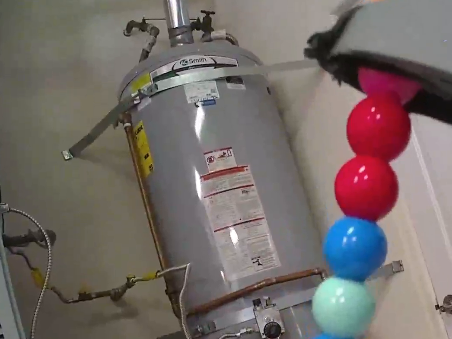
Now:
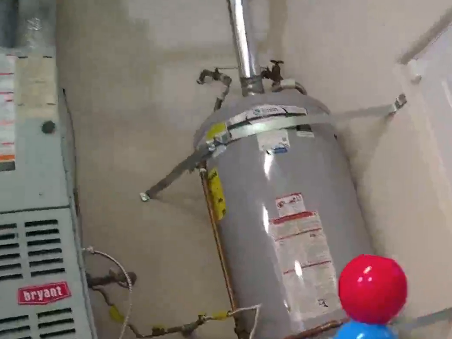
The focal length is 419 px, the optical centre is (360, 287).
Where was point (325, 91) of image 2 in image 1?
[258, 43]
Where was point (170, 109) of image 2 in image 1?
[95, 62]
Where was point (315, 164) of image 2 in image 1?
[246, 117]
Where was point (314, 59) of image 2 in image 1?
[248, 10]
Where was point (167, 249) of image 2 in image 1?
[93, 210]
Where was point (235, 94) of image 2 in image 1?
[163, 45]
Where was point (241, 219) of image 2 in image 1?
[168, 175]
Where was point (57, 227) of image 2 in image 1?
out of view
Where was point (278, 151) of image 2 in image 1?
[206, 103]
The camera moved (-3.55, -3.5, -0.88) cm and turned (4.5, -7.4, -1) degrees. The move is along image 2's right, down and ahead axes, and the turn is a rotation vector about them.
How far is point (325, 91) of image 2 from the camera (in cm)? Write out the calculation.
Same point in image 1: (258, 43)
Lens distortion: too large to triangulate
Depth by eye ≈ 201.7 cm
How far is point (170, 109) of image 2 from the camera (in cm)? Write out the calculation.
Same point in image 1: (95, 62)
Lens distortion: too large to triangulate
Depth by eye ≈ 200.4 cm
